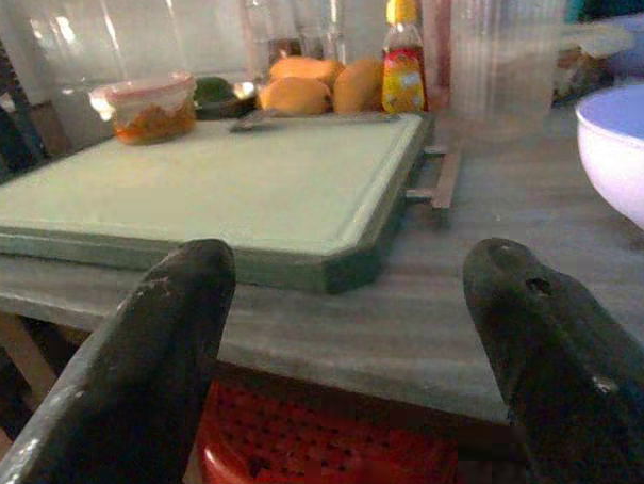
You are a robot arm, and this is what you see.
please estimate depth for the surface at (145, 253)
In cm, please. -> Depth: 26.9 centimetres.
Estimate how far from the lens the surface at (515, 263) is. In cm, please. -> The depth is 8.4 centimetres.
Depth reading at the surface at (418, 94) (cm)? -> About 47.5 centimetres from the camera.
